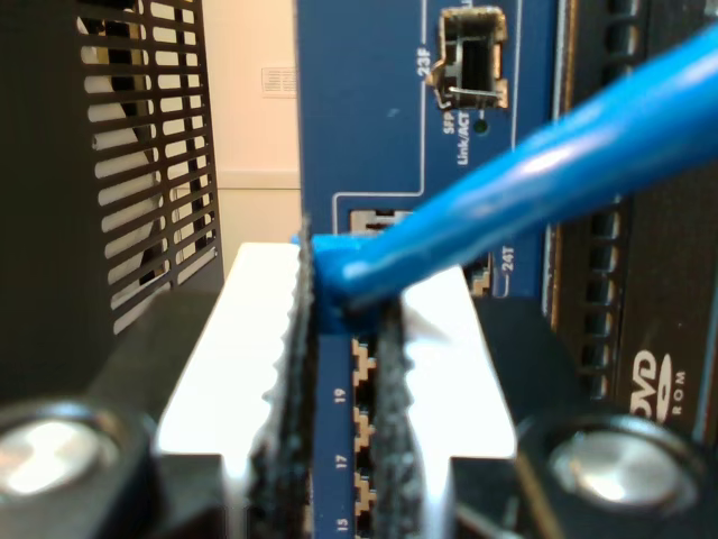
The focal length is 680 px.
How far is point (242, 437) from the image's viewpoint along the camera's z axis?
6.7cm

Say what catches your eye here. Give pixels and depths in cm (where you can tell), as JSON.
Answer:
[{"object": "bright-blue cable", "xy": [539, 168]}, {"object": "blue network switch", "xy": [370, 112], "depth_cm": 12.3}]

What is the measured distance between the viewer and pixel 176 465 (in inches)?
2.49

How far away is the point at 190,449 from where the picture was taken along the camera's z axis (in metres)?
0.065

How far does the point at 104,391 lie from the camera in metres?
0.073

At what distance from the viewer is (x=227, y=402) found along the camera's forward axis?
2.81 inches

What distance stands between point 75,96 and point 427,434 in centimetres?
32.6

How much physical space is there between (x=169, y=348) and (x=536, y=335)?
0.045 metres

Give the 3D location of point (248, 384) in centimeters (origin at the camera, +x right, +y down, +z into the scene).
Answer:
(-1.3, 1.3, 7.4)

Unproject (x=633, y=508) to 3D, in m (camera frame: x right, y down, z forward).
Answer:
(0.021, 0.019, 0.055)

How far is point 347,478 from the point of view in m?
0.138

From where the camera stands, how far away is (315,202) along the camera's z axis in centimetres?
12.8

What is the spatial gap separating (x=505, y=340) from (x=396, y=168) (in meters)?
0.050

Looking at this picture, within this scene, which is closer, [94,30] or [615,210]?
[615,210]

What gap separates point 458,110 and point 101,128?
293mm

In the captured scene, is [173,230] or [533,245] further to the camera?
[173,230]

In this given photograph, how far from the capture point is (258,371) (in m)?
0.077

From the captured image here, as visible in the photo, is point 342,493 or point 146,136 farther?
point 146,136
